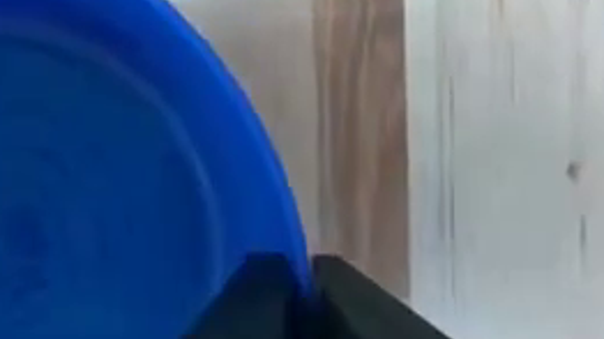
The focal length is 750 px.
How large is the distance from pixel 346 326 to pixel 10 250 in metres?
0.082

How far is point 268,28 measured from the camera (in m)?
0.134

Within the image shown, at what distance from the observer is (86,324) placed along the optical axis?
0.140 metres

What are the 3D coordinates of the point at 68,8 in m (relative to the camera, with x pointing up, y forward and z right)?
(0.027, 0.122, -0.040)

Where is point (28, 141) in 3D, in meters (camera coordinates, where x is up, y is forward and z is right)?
(0.005, 0.136, -0.051)

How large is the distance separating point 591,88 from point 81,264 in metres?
0.098

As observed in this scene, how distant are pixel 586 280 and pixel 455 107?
0.131 ft

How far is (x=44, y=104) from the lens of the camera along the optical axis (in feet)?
0.440

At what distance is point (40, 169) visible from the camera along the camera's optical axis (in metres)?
0.136

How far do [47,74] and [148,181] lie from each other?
0.027m

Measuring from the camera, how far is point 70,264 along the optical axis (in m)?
0.139

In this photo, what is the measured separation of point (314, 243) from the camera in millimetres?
140

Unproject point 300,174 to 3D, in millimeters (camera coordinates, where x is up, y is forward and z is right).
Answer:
(-1, 138, -1)

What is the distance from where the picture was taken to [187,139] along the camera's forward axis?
0.434 feet

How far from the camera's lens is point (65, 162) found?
0.136 meters

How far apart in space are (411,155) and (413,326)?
2.30 inches

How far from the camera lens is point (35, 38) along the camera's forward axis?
0.130m
